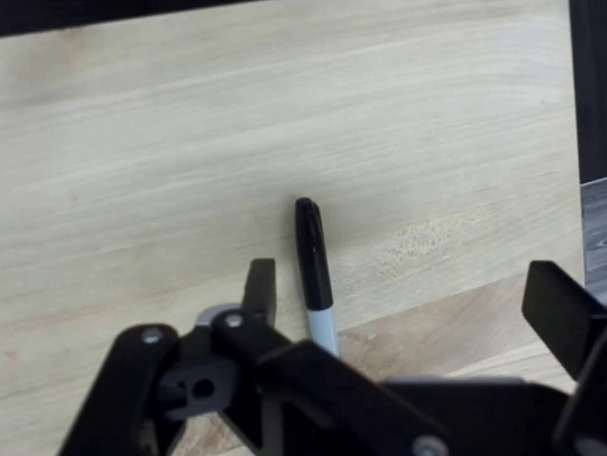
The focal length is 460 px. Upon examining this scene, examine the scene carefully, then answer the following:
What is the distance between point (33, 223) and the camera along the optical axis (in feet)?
0.599

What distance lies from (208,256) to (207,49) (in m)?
0.085

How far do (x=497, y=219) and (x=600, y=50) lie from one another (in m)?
1.316

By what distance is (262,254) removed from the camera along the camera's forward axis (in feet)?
0.682

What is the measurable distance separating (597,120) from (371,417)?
150.6 cm

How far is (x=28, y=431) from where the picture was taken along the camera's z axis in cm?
19.7

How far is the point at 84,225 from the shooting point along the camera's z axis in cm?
18.7

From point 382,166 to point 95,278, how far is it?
0.437 ft

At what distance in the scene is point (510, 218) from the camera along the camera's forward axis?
237 millimetres

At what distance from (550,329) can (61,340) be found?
0.184 metres

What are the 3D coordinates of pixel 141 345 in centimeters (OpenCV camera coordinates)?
(-3.6, 2.6, 10.3)

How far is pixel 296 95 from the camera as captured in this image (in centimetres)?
19.9

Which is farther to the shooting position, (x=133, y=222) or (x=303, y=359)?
(x=133, y=222)

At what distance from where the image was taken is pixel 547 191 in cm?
24.0

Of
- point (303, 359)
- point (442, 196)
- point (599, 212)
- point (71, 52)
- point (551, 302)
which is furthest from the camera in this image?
point (599, 212)

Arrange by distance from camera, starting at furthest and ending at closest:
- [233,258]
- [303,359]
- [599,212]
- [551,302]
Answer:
1. [599,212]
2. [233,258]
3. [551,302]
4. [303,359]

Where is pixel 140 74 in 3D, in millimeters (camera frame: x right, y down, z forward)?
(-63, -60, 182)

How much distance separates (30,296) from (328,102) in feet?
0.477

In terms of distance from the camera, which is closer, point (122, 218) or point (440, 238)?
point (122, 218)

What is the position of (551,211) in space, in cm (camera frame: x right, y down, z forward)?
(13.1, -0.9, 24.3)

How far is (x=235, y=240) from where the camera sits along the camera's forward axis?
0.204m

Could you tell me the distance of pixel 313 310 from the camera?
8.20 inches

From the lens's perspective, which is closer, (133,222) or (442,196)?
(133,222)
